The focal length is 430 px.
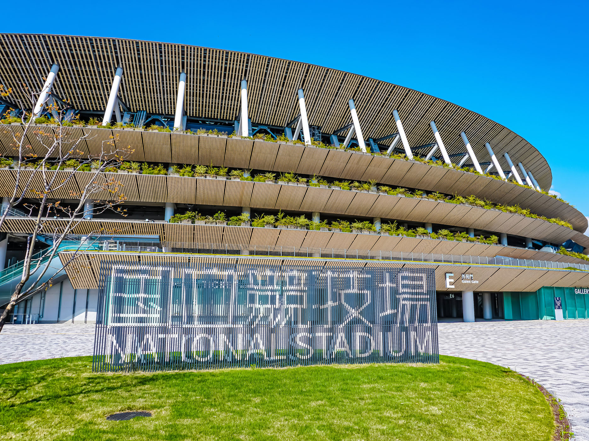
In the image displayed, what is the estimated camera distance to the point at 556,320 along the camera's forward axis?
3629cm

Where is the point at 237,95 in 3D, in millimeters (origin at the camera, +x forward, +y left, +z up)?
(38915, 5142, 11214)

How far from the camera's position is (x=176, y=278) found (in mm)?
12039

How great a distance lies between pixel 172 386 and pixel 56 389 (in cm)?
236

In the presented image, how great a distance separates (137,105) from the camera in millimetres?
39849

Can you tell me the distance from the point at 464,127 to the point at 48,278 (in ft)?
134

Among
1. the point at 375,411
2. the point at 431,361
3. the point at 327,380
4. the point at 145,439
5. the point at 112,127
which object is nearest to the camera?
the point at 145,439

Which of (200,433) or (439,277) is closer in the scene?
(200,433)

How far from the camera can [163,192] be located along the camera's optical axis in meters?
31.4

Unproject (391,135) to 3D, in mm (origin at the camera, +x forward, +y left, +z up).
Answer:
(45026, -10175, 8982)

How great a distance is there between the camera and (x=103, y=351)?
11.3 metres

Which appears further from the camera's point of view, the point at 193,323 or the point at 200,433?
the point at 193,323

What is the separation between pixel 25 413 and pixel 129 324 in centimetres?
396

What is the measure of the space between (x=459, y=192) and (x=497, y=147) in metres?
14.1

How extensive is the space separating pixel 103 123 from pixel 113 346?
23.6 metres

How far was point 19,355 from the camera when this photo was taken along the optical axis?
14.6m

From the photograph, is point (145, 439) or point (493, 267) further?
point (493, 267)

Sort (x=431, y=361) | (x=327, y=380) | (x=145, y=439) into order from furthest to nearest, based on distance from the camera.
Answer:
(x=431, y=361) → (x=327, y=380) → (x=145, y=439)

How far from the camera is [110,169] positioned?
1179 inches

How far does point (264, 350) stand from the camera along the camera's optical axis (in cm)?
1204

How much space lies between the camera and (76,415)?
7.46m

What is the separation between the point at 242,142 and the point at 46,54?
1640 centimetres

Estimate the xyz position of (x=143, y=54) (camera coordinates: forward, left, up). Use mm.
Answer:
(34357, 11860, 13085)
